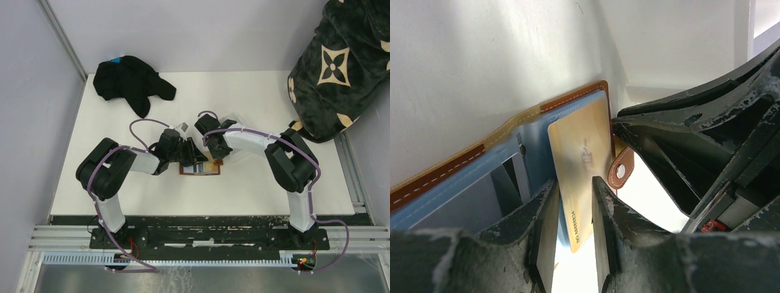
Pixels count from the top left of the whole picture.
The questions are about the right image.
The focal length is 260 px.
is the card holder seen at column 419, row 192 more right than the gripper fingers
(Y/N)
N
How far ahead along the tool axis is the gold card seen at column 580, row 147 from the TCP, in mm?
The fingertips would come level with the gold card seen at column 580, row 147 after a forward move of 14mm.
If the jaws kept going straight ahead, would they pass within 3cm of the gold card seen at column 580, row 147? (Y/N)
Y
